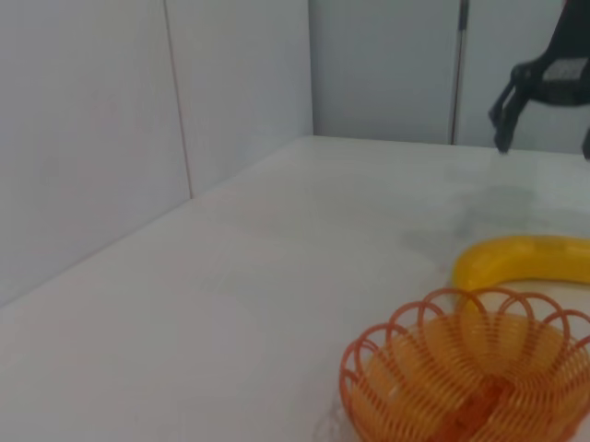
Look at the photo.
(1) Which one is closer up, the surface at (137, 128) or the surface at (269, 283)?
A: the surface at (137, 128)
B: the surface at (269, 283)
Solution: B: the surface at (269, 283)
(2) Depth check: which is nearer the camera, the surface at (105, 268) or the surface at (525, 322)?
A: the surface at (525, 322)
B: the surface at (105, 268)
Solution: A: the surface at (525, 322)
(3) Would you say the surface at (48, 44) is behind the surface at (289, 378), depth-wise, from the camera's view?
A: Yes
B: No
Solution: A: Yes
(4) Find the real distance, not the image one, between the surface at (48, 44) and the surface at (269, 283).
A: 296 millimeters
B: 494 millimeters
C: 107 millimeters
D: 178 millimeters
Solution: A: 296 millimeters
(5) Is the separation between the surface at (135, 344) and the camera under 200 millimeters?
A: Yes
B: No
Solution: B: No
